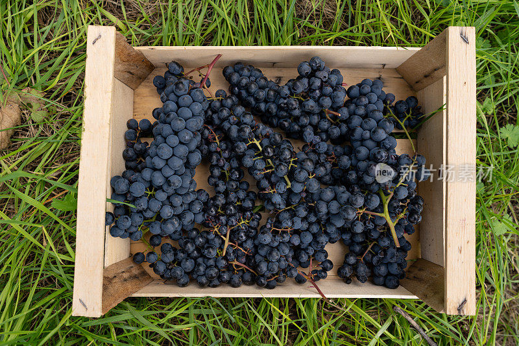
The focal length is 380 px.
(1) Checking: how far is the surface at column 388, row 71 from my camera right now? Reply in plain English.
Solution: The depth at the surface at column 388, row 71 is 59.5 cm.
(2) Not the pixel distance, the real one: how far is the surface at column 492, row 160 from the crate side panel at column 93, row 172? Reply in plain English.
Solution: Going straight from the surface at column 492, row 160 to the crate side panel at column 93, row 172 covers 60.4 cm.
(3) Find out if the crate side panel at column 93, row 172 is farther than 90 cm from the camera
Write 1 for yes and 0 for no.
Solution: 0
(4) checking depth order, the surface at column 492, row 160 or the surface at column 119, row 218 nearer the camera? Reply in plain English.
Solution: In the comparison between the surface at column 492, row 160 and the surface at column 119, row 218, the closer to the camera is the surface at column 119, row 218.
